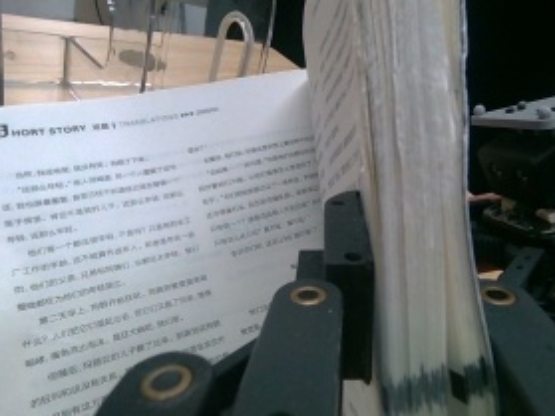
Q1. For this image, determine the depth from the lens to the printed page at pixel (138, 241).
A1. 0.205 m

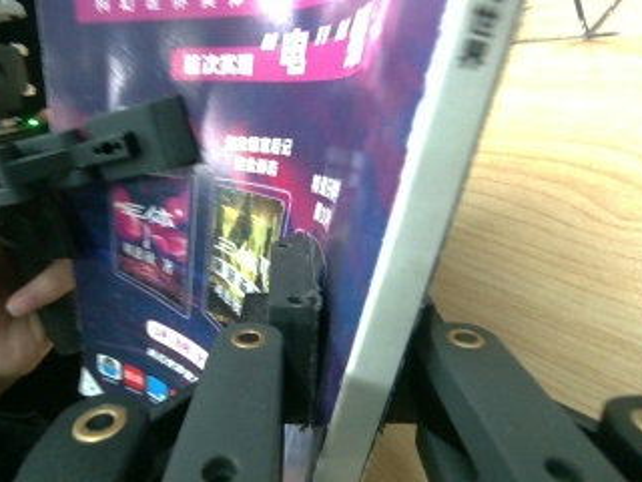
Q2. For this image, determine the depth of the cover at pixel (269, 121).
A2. 0.136 m

